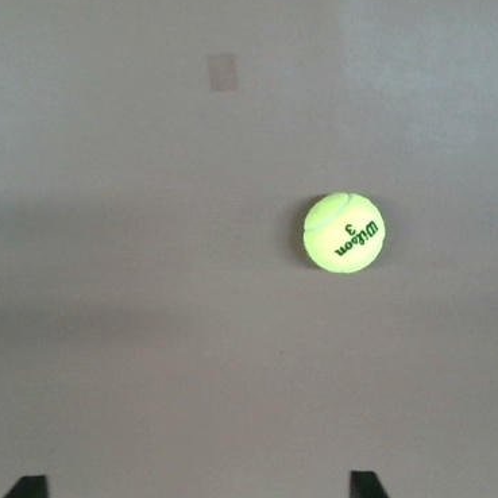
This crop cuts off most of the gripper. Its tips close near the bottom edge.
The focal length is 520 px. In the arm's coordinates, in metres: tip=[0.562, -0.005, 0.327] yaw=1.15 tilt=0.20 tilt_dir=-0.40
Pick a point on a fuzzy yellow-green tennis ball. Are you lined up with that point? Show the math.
Fuzzy yellow-green tennis ball: at (343, 228)
Where the gripper would land: (220, 252)
Gap right in the picture ≈ 0.100 m
Gap up in the picture ≈ 0.031 m
Picture right, in the arm's axes = (cos(yaw), sin(yaw)) = (cos(1.15), sin(1.15)) = (0.408, 0.913)
Picture up, in the arm's axes = (-sin(yaw), cos(yaw)) = (-0.913, 0.408)
Move = gap right × picture right + gap up × picture up = 0.100 × (0.408, 0.913) + 0.031 × (-0.913, 0.408) = (0.012, 0.104) m
Target = tip + move = (0.562, -0.005) + (0.012, 0.104) = (0.574, 0.099) m
Length of the move = √(0.012² + 0.104²) = 0.105 m
Lined up (within 0.02 m)? 0.105 ≥ 0.02, so no
